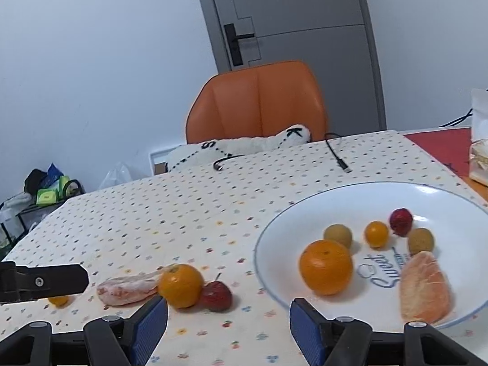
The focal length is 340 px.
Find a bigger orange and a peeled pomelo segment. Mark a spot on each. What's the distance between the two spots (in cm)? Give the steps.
Bigger orange: at (326, 262), depth ≈ 23.5 cm
Peeled pomelo segment: at (423, 284), depth ≈ 20.3 cm
Gap across the image ≈ 6.7 cm
Depth gap = 23.5 - 20.3 = 3.2 cm
Straight-line distance = sqrt(gap across the image^2 + depth gap^2) = sqrt(6.7^2 + 3.2^2) = 7.4 cm
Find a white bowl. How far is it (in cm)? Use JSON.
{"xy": [470, 252], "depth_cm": 22.2}
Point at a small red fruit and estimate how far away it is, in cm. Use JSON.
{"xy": [401, 219], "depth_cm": 28.1}
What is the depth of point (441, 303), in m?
0.186
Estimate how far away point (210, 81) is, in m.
1.099
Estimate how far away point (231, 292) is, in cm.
27.4
